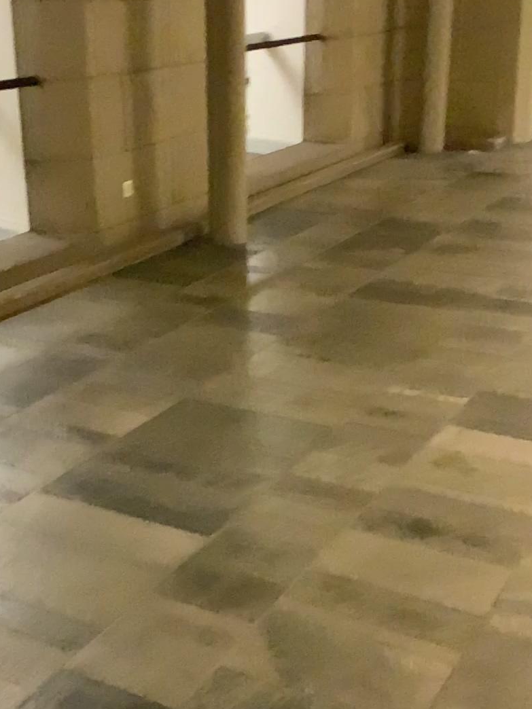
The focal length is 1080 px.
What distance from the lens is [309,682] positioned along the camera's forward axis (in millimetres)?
2336

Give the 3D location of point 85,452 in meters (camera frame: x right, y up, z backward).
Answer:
(-0.58, -0.32, -3.44)

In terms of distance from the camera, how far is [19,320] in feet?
15.5

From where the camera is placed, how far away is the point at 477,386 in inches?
157

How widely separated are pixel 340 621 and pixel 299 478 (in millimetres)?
767

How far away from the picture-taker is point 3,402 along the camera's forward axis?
383 centimetres

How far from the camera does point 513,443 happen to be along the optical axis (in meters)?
3.52

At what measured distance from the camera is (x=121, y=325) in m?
4.69

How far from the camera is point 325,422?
369 cm

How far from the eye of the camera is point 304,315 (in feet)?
15.8

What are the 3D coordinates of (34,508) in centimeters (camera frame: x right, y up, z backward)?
(-67, -45, -307)

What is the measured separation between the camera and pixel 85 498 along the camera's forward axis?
10.3 feet

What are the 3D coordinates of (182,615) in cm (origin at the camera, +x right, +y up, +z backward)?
(-20, -63, -258)
